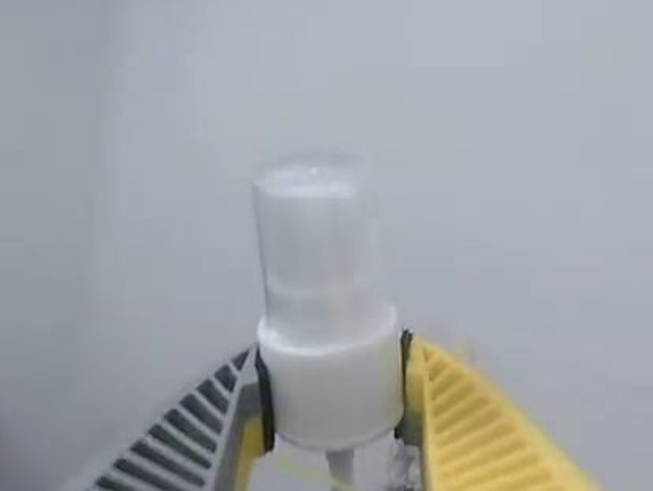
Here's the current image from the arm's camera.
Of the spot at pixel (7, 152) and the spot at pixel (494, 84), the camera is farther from the spot at pixel (7, 152).
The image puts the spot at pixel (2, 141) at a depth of 44.2in.
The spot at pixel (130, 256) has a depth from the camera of 40.5in.
